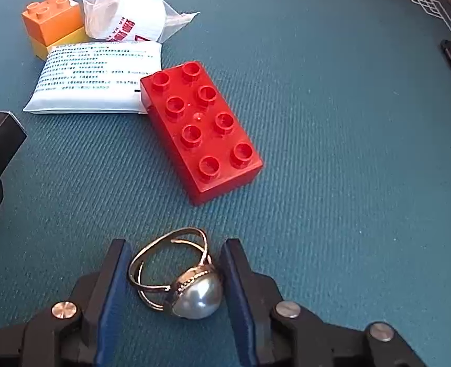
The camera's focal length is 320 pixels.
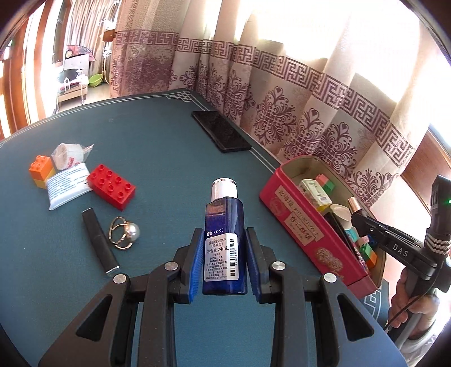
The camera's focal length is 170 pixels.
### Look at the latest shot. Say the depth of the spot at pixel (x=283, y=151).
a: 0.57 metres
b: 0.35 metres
b

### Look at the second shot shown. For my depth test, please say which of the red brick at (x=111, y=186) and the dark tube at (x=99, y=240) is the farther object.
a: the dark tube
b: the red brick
b

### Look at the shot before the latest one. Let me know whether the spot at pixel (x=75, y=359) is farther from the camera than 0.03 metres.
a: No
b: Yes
b

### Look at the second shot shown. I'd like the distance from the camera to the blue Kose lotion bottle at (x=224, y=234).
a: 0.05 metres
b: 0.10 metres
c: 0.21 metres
b

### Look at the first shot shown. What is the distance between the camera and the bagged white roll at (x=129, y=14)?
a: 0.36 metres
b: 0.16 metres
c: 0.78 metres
b

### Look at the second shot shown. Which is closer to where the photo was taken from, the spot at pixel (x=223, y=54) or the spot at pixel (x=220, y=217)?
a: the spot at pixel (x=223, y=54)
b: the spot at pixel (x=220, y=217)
b

